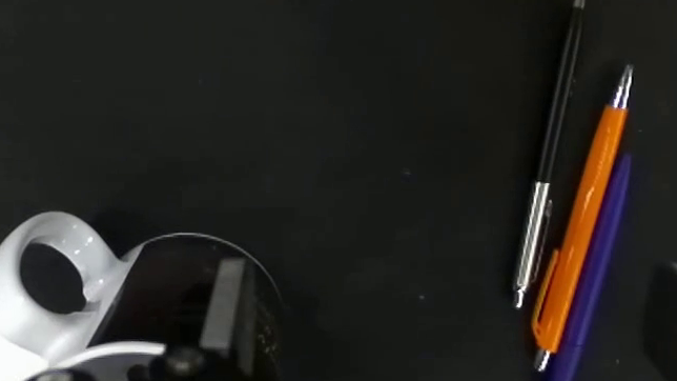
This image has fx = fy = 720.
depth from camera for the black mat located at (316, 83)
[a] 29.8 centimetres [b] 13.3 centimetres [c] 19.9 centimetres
[a]
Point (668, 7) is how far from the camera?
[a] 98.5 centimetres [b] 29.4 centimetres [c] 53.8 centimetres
[b]
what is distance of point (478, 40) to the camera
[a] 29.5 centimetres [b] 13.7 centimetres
[a]
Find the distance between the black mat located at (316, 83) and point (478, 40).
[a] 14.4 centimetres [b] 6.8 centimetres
[b]
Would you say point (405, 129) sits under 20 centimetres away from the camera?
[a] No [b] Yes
[a]
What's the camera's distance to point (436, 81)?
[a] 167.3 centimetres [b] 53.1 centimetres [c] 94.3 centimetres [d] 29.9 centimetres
[d]
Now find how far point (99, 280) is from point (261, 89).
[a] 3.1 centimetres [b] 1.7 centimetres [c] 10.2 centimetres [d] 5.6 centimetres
[c]
